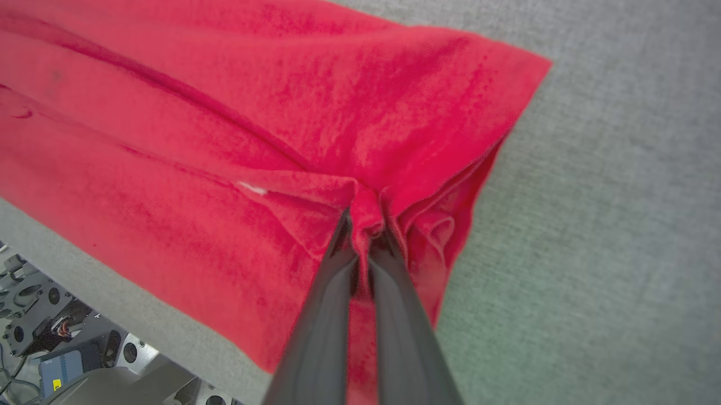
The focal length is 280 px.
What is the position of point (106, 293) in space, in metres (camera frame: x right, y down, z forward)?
(-0.132, 0.049, 0.140)

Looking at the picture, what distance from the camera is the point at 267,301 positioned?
11.3 centimetres

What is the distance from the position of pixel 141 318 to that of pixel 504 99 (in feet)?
0.618

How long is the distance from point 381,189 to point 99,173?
13.3 cm

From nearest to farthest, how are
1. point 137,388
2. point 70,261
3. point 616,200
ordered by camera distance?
point 616,200, point 70,261, point 137,388

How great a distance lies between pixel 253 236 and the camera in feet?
0.371

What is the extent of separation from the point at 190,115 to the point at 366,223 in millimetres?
85

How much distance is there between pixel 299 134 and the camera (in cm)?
10.2

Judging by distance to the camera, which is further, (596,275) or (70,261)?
(70,261)

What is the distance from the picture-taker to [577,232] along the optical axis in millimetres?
88

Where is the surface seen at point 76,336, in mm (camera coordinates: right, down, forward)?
(-437, 211, 404)

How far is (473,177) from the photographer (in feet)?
0.304

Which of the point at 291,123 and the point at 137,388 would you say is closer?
the point at 291,123

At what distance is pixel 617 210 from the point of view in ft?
0.280

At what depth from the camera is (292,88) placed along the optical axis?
10.0cm

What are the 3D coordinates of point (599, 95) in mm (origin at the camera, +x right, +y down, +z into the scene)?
(77, -34, 85)

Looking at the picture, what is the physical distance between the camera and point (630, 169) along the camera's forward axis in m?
0.084

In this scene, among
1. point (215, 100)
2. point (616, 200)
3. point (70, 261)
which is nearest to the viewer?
point (616, 200)

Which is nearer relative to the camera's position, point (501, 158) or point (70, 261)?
point (501, 158)

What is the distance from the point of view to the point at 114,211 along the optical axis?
12.4cm

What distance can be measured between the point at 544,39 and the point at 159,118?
14.5 cm

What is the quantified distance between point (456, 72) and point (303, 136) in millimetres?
57

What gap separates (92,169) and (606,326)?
8.67 inches
